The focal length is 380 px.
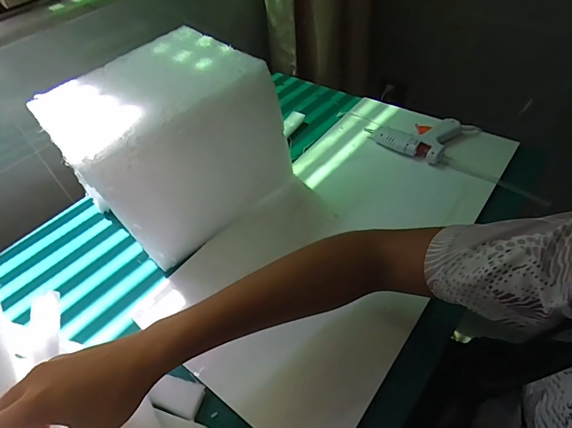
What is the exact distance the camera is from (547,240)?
0.265 m

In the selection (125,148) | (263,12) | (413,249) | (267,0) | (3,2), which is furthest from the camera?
(263,12)

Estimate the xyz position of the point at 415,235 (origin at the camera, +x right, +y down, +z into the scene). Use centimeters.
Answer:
(12.7, 2.1, 36.9)

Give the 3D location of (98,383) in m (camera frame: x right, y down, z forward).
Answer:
(-0.141, 0.128, 0.282)

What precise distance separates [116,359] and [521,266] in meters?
0.313

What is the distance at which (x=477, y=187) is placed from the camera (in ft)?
1.873

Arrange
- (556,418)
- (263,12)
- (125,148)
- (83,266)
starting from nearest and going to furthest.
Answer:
(556,418), (125,148), (83,266), (263,12)

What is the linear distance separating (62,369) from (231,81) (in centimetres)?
33.1

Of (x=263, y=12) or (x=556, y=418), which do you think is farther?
(x=263, y=12)

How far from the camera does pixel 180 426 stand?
383 millimetres

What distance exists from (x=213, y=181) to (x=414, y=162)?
1.095ft

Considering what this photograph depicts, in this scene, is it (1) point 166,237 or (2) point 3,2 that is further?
(2) point 3,2

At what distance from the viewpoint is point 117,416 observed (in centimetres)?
29.1

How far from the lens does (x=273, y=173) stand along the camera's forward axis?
55.1 centimetres

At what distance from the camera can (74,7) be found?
66.9cm

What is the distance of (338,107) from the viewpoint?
2.474 feet

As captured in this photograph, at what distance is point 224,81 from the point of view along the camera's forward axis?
44.3cm

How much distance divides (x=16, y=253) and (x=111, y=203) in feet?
0.957

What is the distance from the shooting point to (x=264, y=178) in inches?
21.58

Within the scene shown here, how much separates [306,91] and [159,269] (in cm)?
50.4

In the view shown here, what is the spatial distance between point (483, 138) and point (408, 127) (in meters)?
0.126

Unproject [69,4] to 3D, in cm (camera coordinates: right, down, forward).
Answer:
(-38.4, -37.2, 66.6)

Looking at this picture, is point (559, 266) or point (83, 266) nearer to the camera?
point (559, 266)
